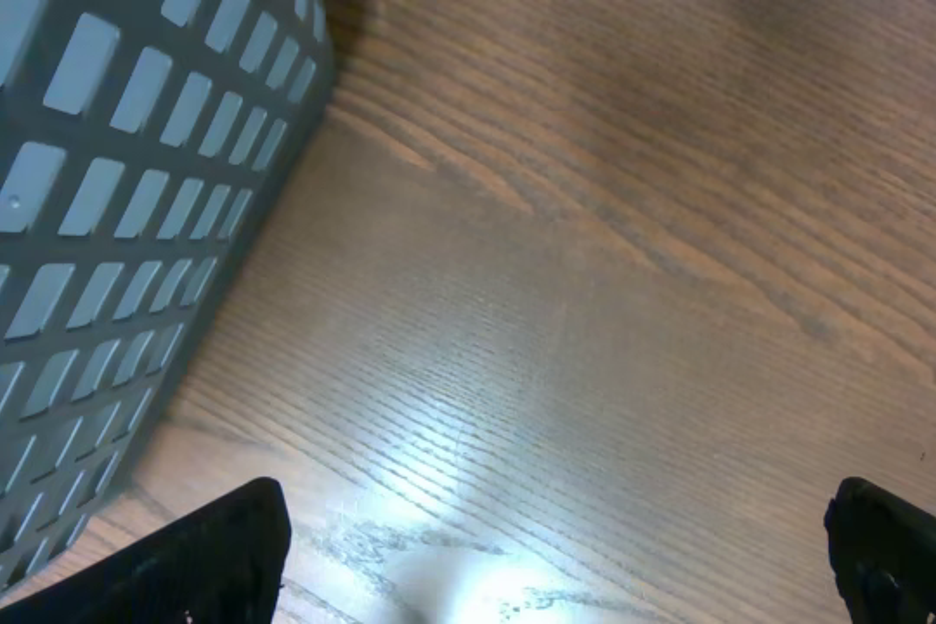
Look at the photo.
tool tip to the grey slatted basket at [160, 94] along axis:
12 centimetres.
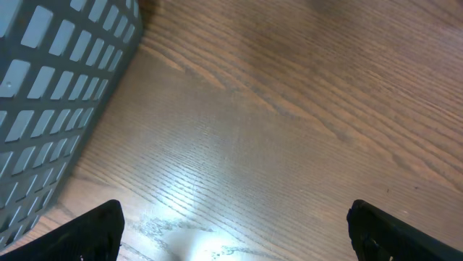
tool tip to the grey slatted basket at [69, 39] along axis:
12 centimetres.
